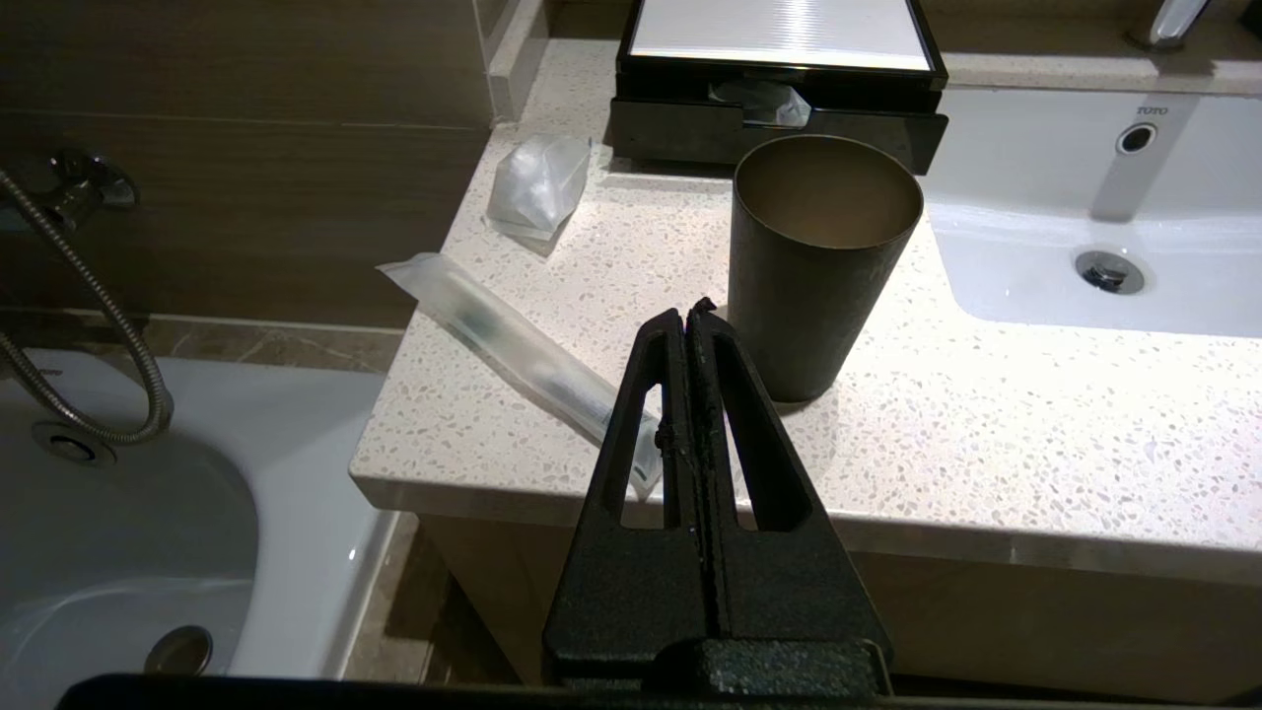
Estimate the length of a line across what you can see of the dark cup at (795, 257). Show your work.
Physical span ≈ 7.0 cm
Edge pixels: (732, 223), (876, 301)
Span in the image = sqrt((876 - 732)^2 + (301 - 223)^2) = 164 px
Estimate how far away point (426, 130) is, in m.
0.502
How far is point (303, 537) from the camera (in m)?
0.528
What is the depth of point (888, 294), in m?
0.376
